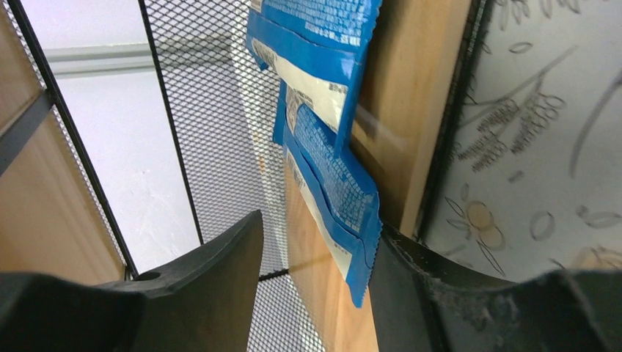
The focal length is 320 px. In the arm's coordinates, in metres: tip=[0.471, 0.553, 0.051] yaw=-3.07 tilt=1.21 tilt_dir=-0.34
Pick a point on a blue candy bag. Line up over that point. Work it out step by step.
Blue candy bag: pixel (307, 34)
Spot straight below the gripper: (325, 215)
Error right in the picture ≈ -0.013 m
Error up in the picture ≈ 0.078 m
Picture right, in the arm's axes = (cos(yaw), sin(yaw)) = (cos(-3.07), sin(-3.07)) = (-0.997, -0.072)
Picture up, in the arm's axes = (-sin(yaw), cos(yaw)) = (0.072, -0.997)
Move = error right × picture right + error up × picture up = -0.013 × (-0.997, -0.072) + 0.078 × (0.072, -0.997) = (0.019, -0.077) m
Target = tip + move = (0.471, 0.553) + (0.019, -0.077) = (0.490, 0.476) m
Distance to move = √(0.019² + (-0.077)²) = 0.079 m
Lined up before moving (within 0.02 m)? 0.079 ≥ 0.02, so no
